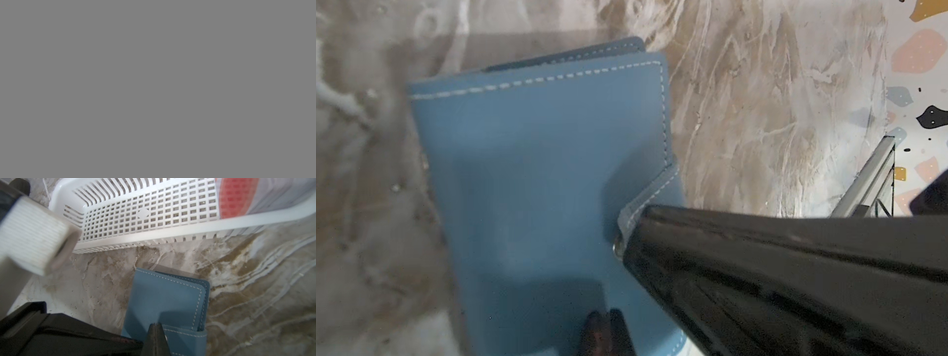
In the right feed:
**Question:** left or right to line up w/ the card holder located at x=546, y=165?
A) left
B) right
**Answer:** A)

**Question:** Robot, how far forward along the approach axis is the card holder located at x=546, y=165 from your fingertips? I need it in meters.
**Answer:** 0.010 meters.

